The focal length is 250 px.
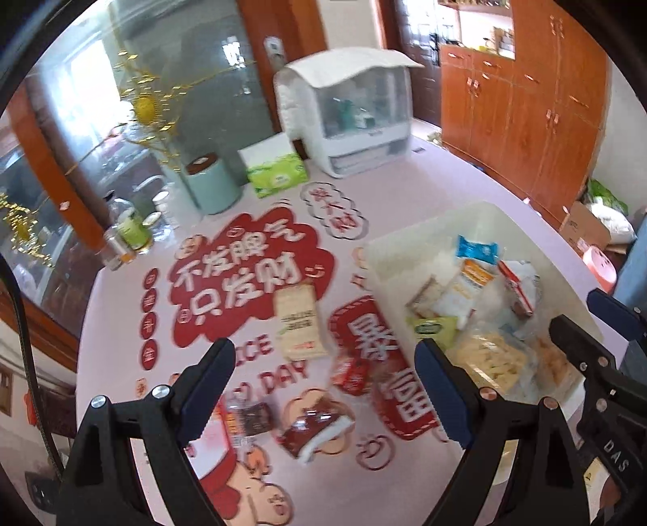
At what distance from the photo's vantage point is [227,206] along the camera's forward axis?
0.573 meters

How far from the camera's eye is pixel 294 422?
0.268 m

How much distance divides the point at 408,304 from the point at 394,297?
0.95 inches

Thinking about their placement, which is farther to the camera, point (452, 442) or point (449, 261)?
point (449, 261)

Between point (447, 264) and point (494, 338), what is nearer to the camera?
point (494, 338)

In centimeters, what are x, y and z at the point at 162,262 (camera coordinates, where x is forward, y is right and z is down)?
(50.8, -38.0, -2.9)

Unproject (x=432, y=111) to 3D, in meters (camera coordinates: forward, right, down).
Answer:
(2.233, 1.287, -1.895)

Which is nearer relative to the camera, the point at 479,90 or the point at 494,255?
the point at 494,255

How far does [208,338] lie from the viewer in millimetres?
363

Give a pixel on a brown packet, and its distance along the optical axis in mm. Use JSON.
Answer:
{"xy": [247, 417], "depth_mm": 263}

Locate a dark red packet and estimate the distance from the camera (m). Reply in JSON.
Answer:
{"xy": [311, 433], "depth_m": 0.242}

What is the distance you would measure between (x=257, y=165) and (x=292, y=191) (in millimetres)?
108

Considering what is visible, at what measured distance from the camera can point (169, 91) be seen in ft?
1.279

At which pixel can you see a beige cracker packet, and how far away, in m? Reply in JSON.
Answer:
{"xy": [299, 320], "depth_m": 0.341}

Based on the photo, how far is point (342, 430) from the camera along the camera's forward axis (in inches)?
9.67

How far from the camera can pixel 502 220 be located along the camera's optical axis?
0.306 m

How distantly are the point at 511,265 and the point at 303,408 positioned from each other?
0.327m

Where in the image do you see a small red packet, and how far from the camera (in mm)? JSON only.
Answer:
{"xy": [350, 374], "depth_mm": 266}

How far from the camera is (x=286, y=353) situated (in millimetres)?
314

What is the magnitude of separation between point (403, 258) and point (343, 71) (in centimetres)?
37.2

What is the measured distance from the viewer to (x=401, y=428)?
24.1 centimetres
